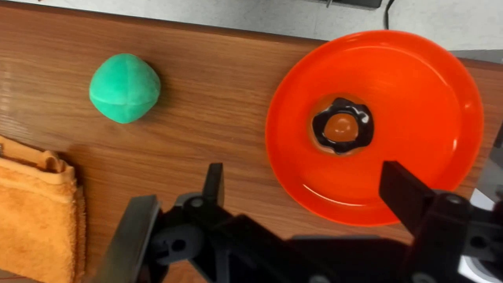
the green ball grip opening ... 6.1 centimetres
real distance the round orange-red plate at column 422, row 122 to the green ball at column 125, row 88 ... 26.8 centimetres
